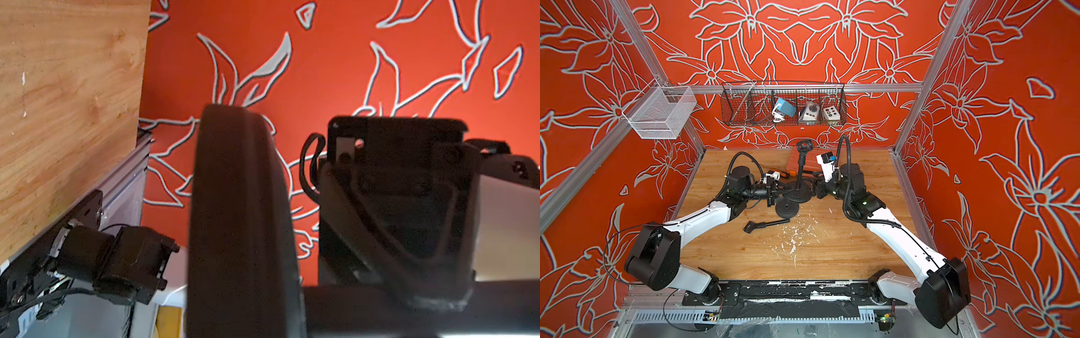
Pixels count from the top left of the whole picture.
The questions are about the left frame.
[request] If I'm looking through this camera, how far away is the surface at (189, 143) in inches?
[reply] 29.3in from the camera.
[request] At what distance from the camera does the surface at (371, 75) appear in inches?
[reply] Looks like 26.2in.
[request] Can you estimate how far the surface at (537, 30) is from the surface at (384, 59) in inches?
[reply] The distance is about 9.8in.
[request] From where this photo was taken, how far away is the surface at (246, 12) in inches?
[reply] 25.5in, roughly.
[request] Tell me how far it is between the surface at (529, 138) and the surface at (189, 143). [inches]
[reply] About 25.4in apart.
